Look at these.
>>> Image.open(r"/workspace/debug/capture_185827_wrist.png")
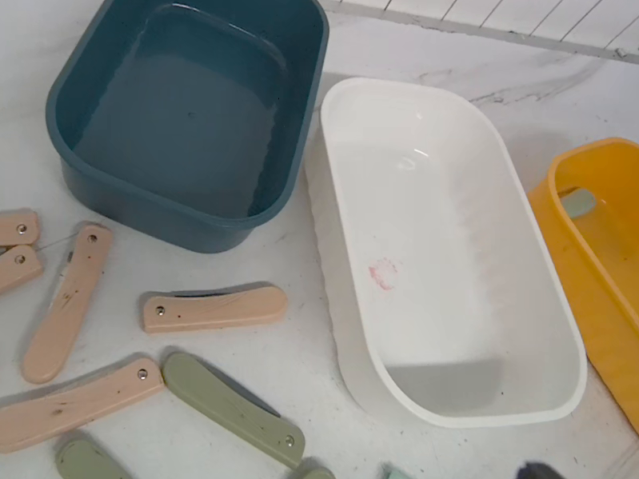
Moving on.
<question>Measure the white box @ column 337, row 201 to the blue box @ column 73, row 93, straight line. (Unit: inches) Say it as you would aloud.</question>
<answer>Seven inches</answer>
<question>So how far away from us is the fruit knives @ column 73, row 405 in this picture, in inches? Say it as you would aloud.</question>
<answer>Twelve inches</answer>
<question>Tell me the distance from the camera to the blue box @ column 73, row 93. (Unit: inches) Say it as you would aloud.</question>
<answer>Thirteen inches</answer>
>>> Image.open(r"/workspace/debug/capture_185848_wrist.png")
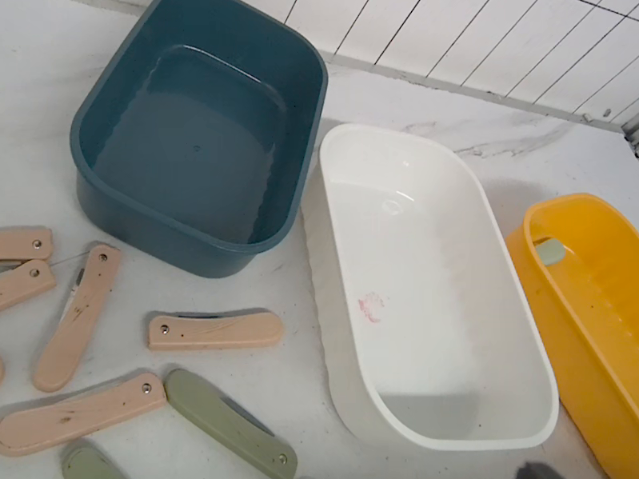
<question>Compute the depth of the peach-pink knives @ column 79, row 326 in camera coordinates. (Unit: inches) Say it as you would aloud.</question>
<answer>Thirteen inches</answer>
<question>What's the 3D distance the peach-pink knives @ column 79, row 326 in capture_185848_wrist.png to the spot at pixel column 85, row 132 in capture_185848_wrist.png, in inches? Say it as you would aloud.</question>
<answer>Five inches</answer>
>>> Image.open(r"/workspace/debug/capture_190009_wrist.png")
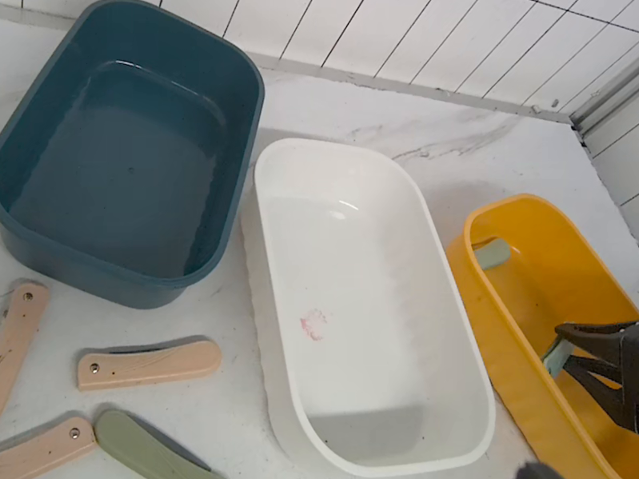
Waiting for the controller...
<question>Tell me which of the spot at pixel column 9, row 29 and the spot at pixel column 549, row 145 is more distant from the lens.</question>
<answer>The spot at pixel column 549, row 145</answer>
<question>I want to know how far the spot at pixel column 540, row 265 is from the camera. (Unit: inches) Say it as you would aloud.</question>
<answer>Twenty-four inches</answer>
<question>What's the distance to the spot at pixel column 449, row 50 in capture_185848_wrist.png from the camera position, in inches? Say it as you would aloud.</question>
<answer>Twenty-seven inches</answer>
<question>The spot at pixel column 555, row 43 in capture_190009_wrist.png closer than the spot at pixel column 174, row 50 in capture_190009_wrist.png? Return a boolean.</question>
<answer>False</answer>
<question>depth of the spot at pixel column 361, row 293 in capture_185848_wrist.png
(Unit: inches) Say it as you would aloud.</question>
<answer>Eighteen inches</answer>
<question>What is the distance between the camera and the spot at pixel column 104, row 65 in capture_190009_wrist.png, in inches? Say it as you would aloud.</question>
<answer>Eighteen inches</answer>
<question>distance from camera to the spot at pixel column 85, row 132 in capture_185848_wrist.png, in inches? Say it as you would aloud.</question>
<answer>Fourteen inches</answer>
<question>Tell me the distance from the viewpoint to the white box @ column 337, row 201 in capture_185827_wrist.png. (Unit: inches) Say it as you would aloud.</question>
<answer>Fourteen inches</answer>
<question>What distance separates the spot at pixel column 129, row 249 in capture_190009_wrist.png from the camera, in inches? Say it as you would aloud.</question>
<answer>Fifteen inches</answer>
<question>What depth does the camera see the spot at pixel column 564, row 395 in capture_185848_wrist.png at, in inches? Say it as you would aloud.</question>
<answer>Twenty inches</answer>
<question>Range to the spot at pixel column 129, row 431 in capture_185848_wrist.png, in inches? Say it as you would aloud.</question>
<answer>Thirteen inches</answer>
